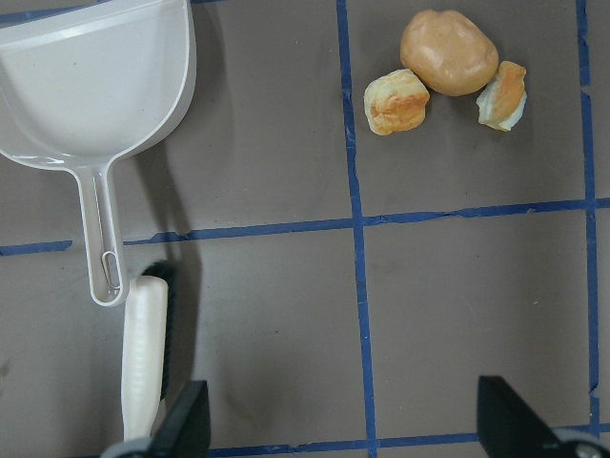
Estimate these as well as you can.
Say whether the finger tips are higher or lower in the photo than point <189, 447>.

higher

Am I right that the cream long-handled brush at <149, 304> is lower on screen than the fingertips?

no

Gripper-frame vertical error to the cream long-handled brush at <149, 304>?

down 44 mm

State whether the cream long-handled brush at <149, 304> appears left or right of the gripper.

left

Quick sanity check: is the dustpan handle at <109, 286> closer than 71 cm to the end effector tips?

yes

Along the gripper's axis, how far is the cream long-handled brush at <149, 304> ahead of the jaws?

263 mm

